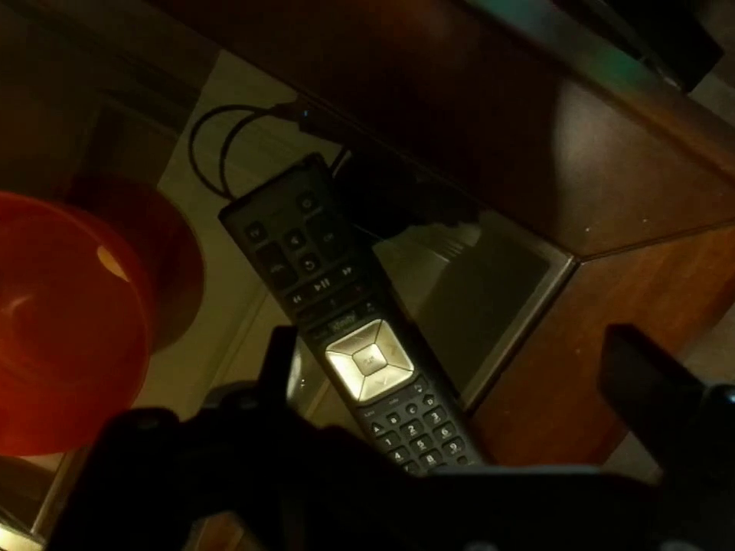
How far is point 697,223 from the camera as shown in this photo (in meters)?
0.278

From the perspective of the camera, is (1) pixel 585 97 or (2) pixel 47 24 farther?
(2) pixel 47 24

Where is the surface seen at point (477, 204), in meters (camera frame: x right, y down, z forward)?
(0.054, -0.035, 0.278)

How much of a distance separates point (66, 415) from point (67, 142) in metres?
0.164

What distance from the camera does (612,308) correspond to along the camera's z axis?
0.949 feet

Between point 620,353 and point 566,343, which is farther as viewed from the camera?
point 566,343

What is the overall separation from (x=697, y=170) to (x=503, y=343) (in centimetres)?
12.4

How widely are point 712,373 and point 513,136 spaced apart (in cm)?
110.6

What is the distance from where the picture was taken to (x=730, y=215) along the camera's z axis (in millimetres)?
278

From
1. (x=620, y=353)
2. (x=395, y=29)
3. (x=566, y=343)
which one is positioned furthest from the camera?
(x=566, y=343)

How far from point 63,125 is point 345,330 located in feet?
0.701

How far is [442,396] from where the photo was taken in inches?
10.84

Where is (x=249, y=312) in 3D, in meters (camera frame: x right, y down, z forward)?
(-0.076, 0.024, 0.357)

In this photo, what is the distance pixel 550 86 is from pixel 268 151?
13.7 cm

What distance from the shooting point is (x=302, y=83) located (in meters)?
0.260

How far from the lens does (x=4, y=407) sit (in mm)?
263

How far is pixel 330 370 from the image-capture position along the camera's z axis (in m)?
0.268

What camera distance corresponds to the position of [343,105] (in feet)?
0.860

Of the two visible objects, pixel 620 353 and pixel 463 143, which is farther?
pixel 463 143

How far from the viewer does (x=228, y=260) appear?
0.345 metres

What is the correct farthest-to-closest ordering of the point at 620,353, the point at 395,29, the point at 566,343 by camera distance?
1. the point at 566,343
2. the point at 395,29
3. the point at 620,353

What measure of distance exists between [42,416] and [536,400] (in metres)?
0.249

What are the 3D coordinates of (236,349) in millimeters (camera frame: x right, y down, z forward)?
(-86, 49, 365)
